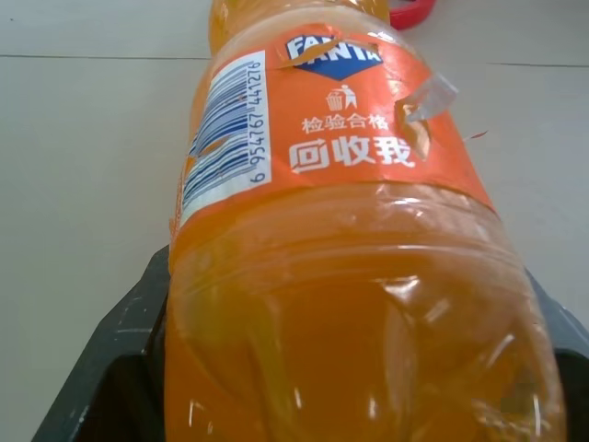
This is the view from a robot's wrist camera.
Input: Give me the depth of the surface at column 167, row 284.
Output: 6.8 centimeters
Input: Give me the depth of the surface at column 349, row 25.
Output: 7.6 centimeters
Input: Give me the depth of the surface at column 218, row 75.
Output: 7.6 centimeters
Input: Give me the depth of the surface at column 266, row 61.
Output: 6.9 centimeters
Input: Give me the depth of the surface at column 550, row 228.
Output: 12.4 centimeters
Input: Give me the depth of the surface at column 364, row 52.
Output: 7.0 centimeters
